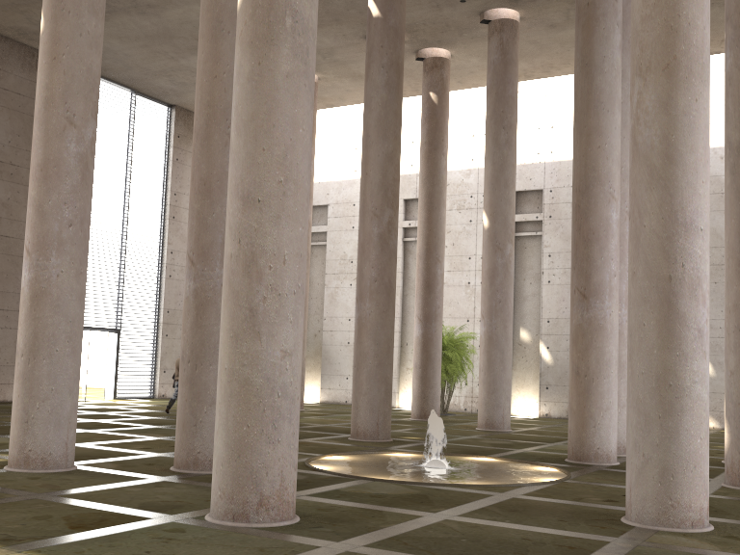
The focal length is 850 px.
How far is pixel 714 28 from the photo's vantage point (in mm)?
22227

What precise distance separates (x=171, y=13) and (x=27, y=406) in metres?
14.7

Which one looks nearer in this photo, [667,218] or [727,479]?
[667,218]

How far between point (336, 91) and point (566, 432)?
13852 millimetres

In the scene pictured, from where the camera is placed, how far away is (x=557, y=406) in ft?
87.9

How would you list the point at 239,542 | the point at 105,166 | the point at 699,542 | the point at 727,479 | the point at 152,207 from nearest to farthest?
the point at 239,542 → the point at 699,542 → the point at 727,479 → the point at 105,166 → the point at 152,207

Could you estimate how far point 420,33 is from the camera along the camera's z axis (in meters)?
23.3

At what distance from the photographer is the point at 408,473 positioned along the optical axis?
11859mm

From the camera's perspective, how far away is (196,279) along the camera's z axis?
11.4 metres

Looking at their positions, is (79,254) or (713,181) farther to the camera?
(713,181)

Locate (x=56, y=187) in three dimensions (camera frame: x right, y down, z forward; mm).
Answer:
(-4013, -1152, 10950)

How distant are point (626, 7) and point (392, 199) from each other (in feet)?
18.9

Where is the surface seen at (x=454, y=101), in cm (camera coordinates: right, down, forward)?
(295, -616, 2998)

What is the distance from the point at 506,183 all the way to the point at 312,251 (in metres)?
12.5

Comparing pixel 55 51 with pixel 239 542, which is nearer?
pixel 239 542

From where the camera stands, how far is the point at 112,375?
92.0ft

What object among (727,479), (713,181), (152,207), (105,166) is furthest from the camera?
(152,207)

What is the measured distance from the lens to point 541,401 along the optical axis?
27053 mm

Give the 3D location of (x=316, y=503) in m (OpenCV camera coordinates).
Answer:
(-0.57, 2.40, 9.05)

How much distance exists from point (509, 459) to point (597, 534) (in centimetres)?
620

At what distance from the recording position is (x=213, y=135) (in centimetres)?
1151

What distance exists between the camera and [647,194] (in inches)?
343

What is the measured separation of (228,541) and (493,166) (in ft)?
51.4
